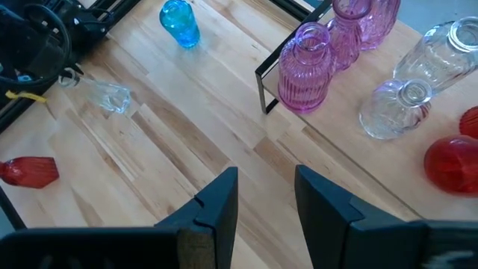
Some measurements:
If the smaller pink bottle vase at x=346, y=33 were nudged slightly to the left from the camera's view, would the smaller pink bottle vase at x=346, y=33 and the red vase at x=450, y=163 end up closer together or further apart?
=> further apart
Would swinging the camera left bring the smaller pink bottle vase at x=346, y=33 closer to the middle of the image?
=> no
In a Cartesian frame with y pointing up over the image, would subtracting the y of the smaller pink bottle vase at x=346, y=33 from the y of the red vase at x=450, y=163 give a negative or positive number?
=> negative
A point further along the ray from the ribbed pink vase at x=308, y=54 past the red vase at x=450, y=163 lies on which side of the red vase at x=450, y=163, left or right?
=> right
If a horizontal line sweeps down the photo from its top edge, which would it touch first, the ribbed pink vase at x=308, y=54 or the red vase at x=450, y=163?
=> the ribbed pink vase
